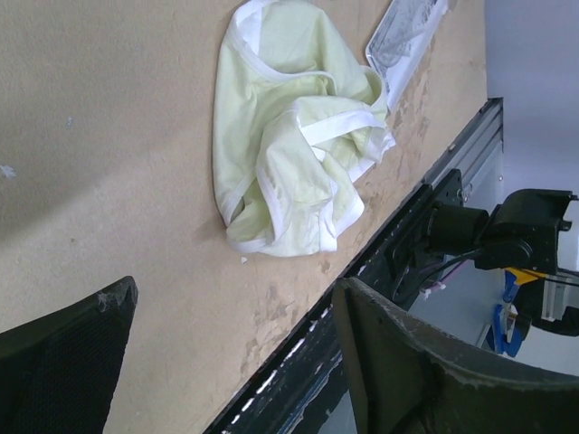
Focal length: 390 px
1. From the camera, how far is the surface at (109, 135)?
204 millimeters
2. Which is closer: the surface at (339, 361), the surface at (73, 71)?
the surface at (73, 71)
3. Hey, which is nearer the camera, the surface at (317, 310) or the surface at (454, 215)?
the surface at (317, 310)
4. Compared to the surface at (105, 35), how much farther from the lens is the surface at (550, 18)?
363 millimeters
